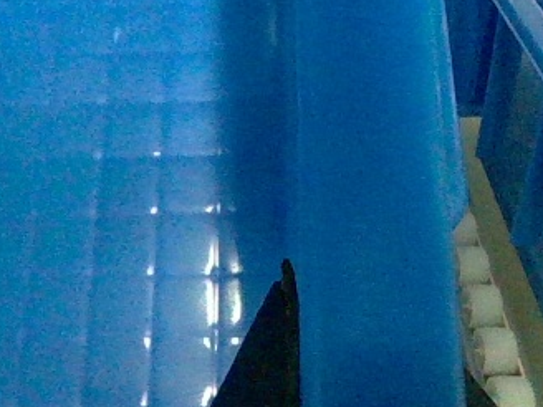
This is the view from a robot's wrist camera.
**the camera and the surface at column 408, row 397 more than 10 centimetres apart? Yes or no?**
no

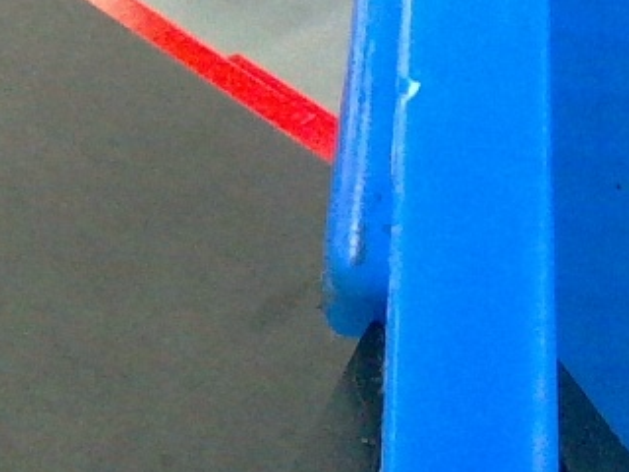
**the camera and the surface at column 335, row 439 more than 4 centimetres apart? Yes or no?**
yes

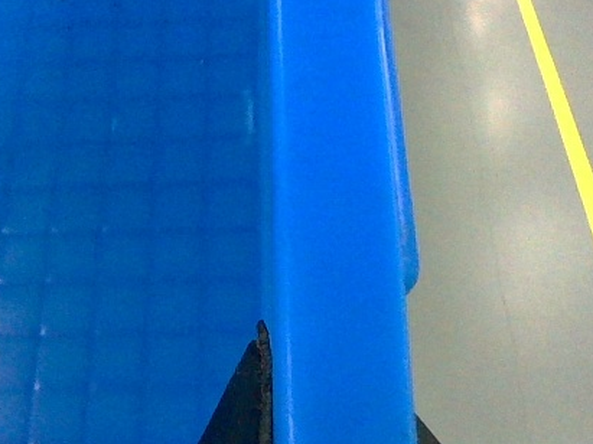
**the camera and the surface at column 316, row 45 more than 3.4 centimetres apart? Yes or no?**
yes

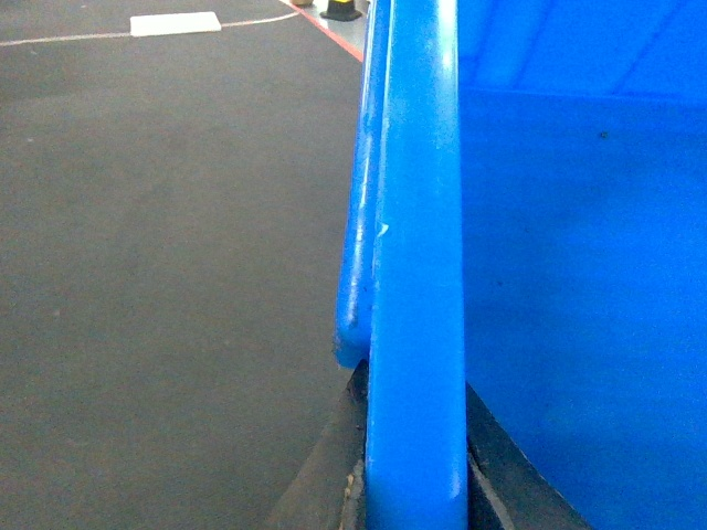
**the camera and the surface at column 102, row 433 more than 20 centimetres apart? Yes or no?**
yes

